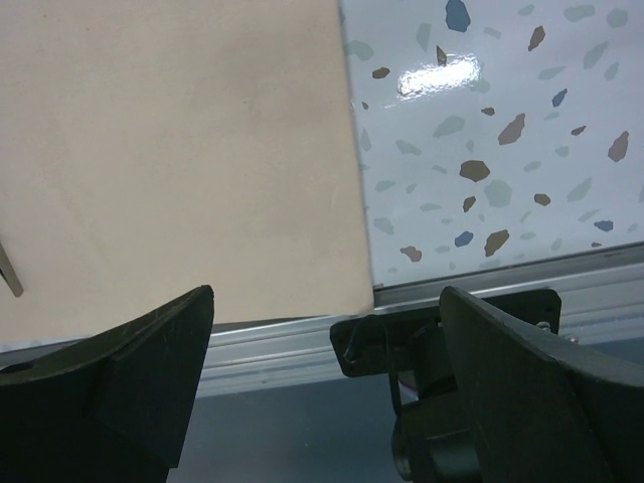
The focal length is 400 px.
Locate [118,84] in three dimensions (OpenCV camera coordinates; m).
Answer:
(-0.131, -0.102, 0.243)

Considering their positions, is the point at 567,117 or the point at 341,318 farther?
the point at 341,318

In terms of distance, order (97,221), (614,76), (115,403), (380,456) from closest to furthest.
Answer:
(115,403), (614,76), (97,221), (380,456)

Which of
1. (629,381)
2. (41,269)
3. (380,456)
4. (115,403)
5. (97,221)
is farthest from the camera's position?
(380,456)

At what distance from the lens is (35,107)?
0.252 m

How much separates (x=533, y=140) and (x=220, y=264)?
0.812 ft

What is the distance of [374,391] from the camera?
41.8 cm

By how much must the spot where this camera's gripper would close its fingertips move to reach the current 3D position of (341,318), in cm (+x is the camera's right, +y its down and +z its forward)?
(1.2, 4.6, 20.9)

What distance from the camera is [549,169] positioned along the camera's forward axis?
0.271m

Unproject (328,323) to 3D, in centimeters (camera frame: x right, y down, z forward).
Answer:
(-0.1, 6.9, 36.2)

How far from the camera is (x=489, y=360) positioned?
0.342 feet

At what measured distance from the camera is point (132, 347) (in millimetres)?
88

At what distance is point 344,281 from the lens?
1.086ft

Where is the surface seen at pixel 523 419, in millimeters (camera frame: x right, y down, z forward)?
(43, 38, 86)

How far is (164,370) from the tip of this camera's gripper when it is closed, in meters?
0.063

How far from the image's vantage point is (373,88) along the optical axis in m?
0.243

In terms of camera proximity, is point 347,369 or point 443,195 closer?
point 443,195

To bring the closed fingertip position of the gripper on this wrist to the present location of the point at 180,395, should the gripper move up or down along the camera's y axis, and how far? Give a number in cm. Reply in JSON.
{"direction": "down", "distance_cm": 2.6}

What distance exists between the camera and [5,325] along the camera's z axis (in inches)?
14.69

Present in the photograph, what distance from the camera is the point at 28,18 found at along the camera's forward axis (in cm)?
22.3

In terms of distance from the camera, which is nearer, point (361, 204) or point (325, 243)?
point (361, 204)

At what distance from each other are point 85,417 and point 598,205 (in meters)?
0.329

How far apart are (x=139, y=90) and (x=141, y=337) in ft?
0.678

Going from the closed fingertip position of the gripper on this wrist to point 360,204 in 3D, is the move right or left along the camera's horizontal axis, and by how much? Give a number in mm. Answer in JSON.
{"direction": "right", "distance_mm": 24}

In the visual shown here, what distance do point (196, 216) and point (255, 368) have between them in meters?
0.181

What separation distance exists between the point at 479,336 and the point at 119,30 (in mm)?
250

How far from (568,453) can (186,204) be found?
0.275 metres
